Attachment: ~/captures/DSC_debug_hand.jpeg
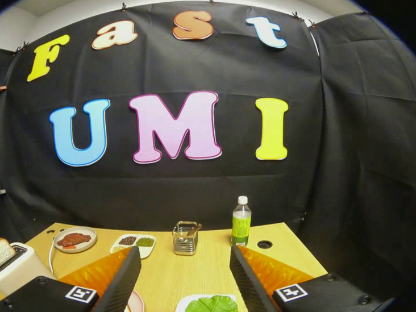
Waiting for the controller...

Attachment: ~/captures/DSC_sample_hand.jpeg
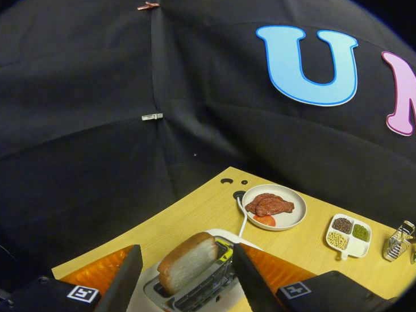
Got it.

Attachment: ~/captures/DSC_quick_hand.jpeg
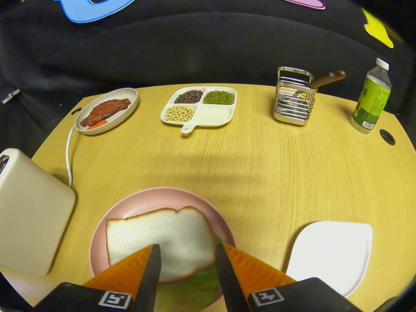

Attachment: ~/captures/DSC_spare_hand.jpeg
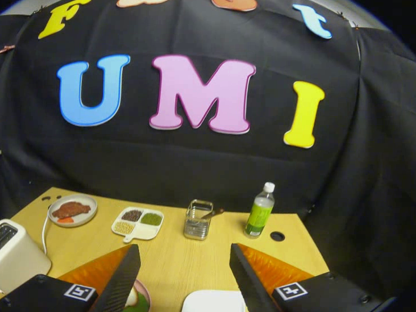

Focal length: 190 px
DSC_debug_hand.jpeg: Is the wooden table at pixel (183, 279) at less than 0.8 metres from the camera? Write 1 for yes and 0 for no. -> 1
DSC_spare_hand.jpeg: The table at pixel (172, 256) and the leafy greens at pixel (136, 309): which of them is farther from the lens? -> table
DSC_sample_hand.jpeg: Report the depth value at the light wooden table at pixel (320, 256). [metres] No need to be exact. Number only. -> 0.34
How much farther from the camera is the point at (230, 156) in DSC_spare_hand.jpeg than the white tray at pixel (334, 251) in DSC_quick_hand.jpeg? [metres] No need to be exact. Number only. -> 0.54
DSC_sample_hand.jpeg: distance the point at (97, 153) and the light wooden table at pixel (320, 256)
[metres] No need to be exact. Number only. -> 0.86
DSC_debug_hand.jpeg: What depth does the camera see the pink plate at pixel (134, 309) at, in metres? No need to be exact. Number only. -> 0.26
